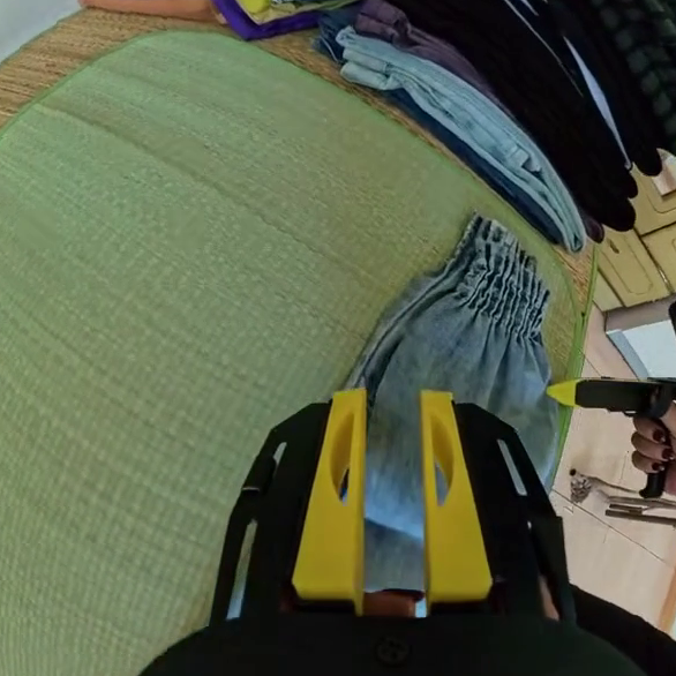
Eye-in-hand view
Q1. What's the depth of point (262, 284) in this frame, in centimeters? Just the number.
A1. 29.3

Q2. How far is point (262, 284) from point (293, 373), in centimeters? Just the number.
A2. 8.5

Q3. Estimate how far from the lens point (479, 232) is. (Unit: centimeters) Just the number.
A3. 35.5

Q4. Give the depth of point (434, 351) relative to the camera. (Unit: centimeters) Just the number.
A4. 29.5

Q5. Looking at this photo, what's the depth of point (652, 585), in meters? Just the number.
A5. 1.405

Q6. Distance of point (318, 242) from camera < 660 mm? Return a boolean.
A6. true

